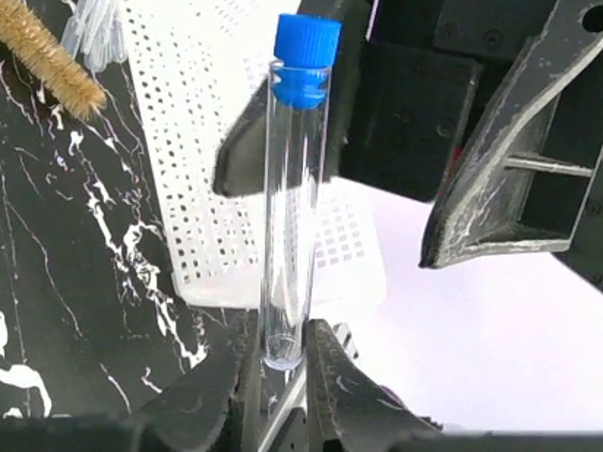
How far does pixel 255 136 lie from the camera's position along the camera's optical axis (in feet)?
0.49

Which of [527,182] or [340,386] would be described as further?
[527,182]

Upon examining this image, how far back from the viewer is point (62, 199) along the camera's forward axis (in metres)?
0.36

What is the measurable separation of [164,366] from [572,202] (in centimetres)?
31.5

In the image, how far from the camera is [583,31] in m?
0.15

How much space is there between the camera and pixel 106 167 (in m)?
0.41

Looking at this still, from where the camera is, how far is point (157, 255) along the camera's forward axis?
435 millimetres

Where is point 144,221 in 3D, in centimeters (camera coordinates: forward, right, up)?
(43.3, -12.0, 0.3)

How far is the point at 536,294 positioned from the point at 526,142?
579mm

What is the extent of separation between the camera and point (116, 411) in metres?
0.35

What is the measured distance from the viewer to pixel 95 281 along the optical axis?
36.9 cm

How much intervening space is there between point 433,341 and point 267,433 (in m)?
0.31

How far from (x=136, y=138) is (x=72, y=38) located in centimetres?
8.5

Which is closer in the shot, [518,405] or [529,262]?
[529,262]

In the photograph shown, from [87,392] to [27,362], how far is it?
0.151 feet

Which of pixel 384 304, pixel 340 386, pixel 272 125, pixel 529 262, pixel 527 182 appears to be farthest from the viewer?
pixel 384 304

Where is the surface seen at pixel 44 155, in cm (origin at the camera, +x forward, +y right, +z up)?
(35.9, -16.2, 4.4)

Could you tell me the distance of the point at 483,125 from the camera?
0.449ft

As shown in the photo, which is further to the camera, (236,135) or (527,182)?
(527,182)

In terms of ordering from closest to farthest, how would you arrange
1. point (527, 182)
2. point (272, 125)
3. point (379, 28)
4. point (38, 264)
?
point (272, 125) < point (527, 182) < point (379, 28) < point (38, 264)

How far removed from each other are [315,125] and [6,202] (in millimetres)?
268

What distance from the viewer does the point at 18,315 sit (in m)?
0.31

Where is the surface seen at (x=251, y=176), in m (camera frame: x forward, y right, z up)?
(0.153, -0.014, 0.013)
